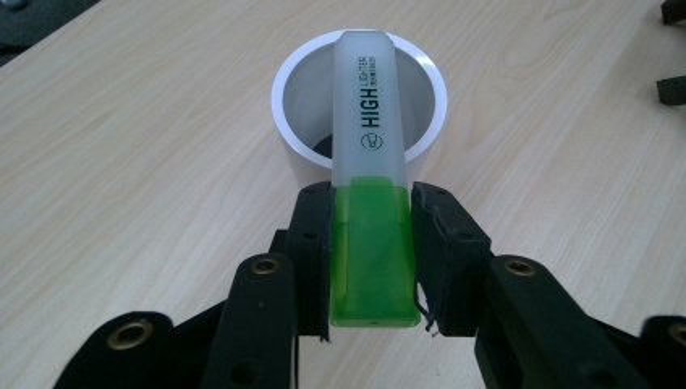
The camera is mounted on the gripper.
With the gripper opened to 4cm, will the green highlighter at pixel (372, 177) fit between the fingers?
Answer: yes
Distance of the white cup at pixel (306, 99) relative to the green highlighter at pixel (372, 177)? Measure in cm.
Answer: 13cm
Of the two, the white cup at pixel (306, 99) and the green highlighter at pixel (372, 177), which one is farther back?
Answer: Looks like the white cup.
